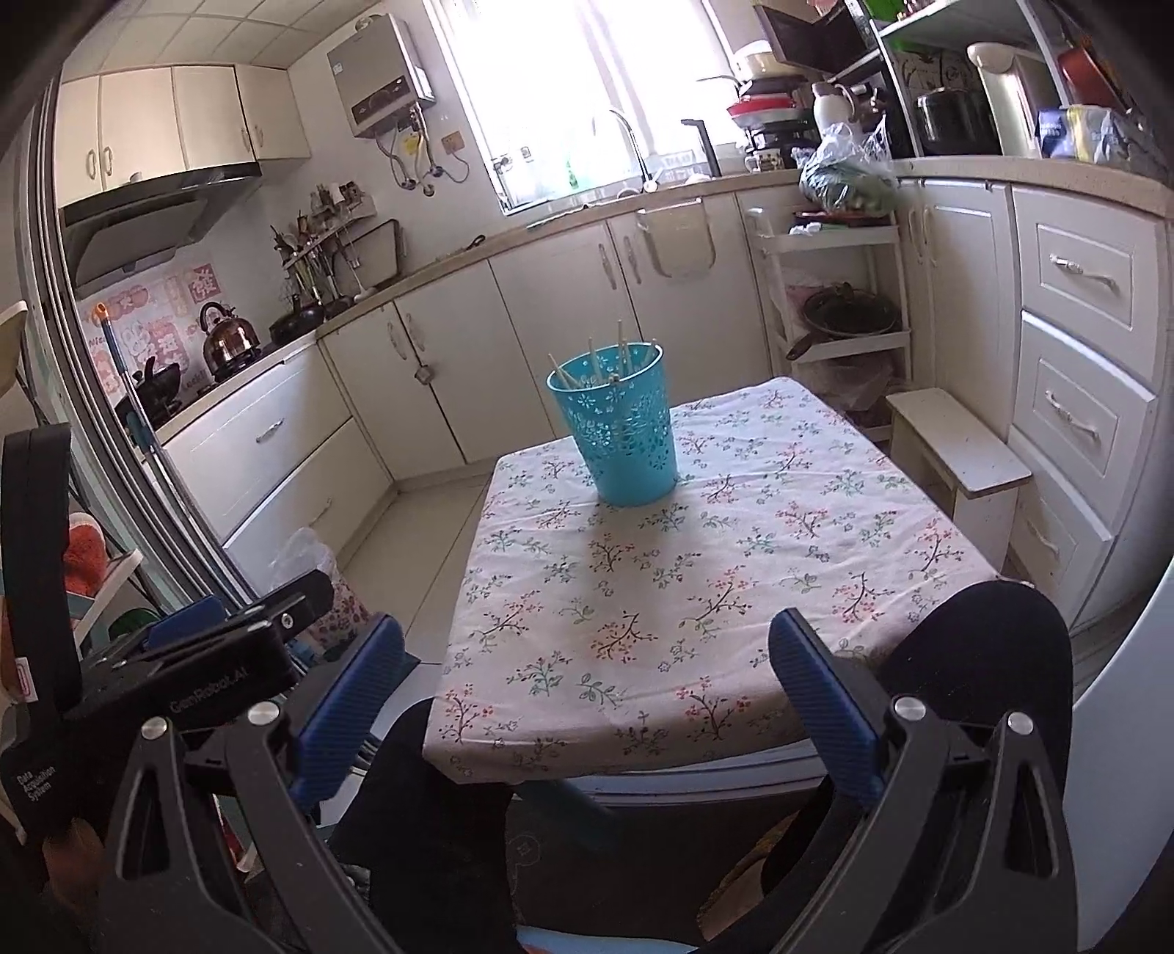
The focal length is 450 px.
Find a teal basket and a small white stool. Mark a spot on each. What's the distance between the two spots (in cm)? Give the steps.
Teal basket: pixel (621, 425), depth ≈ 45.4 cm
Small white stool: pixel (947, 452), depth ≈ 62.5 cm
Difference across the image ≈ 61.7 cm
Depth difference = 62.5 - 45.4 = 17.1 cm
Straight-line distance = √(difference across the image² + depth difference²) = √(61.7² + 17.1²) = 64.0 cm
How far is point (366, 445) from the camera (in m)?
1.607
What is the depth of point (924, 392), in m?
0.791
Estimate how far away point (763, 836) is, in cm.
44.5
